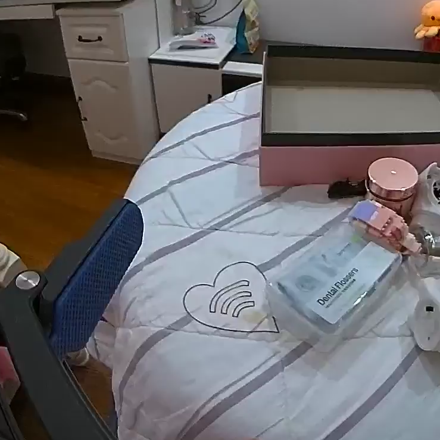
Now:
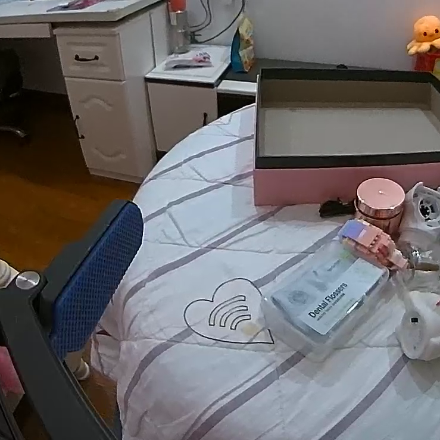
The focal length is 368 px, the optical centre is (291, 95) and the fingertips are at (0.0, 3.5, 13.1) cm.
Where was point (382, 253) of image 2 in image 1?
[395, 237]
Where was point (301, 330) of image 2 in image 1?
[308, 319]
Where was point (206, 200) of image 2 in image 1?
[209, 179]
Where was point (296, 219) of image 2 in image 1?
[304, 200]
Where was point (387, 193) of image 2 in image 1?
[399, 174]
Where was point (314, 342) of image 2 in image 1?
[322, 331]
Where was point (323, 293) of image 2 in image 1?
[332, 279]
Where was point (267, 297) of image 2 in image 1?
[272, 283]
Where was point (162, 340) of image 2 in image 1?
[159, 327]
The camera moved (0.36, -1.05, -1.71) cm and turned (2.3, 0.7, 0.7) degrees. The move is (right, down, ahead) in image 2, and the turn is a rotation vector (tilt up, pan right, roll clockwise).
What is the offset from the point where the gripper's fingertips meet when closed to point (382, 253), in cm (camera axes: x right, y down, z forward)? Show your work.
In image 1: (395, 237)
Lens distortion: large, but it mostly cancels out here
Without the rotation = (395, 237) rotated by (-2.3, -0.7, -0.7) degrees = (394, 252)
Disparity in x = 394 - 382 = 12 px
Pixels from centre = 394 - 291 = 103 px
Depth = (focal length × move right - pixels from centre × move ahead) / disparity = (368 × 0.36 - 103 × (-1.71)) / 12 = (132.48 - (-176.13)) / 12 = 308.61 / 12 = 25.7 cm
Right of the camera ≈ 7.0 cm
Down from the camera ≈ 12.1 cm
From the fingertips = (right, down, depth) - fingertips = (7.0, 12.1, 25.7) - (0.0, 3.5, 13.1) = (7.0, 8.6, 12.6) cm
Would closing now pinch that exact spot? no
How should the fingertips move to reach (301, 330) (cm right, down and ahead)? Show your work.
In image 1: (308, 319)
Lens distortion: too large to triangulate
Depth by eye ≈ 20.8 cm
Right of the camera ≈ 0.7 cm
Down from the camera ≈ 15.6 cm
From the fingertips = (right, down, depth) - fingertips = (0.7, 15.6, 20.8) - (0.0, 3.5, 13.1) = (0.7, 12.1, 7.7) cm
Would closing now pinch that exact spot? no
